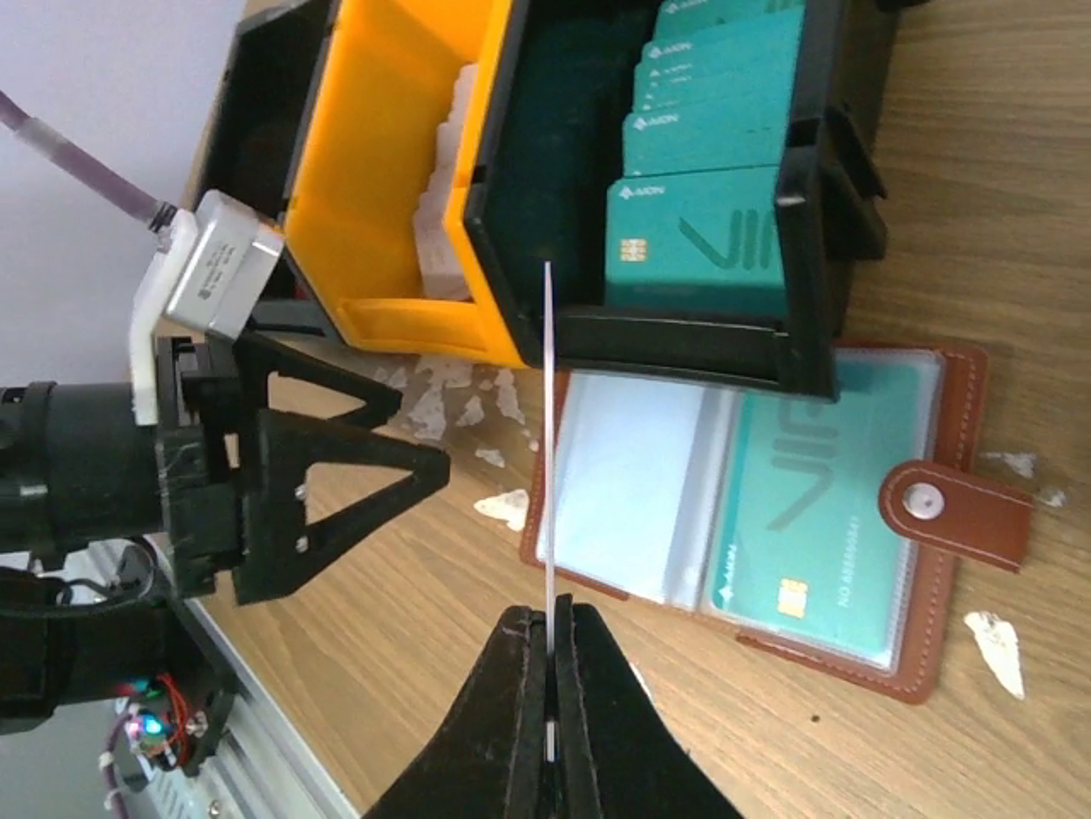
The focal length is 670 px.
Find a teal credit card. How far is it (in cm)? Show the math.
Position in the image: (808, 567)
Edge pixels: (798, 638), (846, 355)
Apparent span = √((846 - 798)² + (638 - 355)²) = 287 px
Physical span ≈ 9.0 cm
Depth = focal length × physical span / apparent span = 670 × 9.0 / 287 = 21.0 cm
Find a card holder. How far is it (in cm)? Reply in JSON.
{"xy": [957, 516], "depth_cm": 17.5}
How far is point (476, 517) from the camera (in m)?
0.311
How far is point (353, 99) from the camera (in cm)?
31.6
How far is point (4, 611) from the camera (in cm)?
37.0
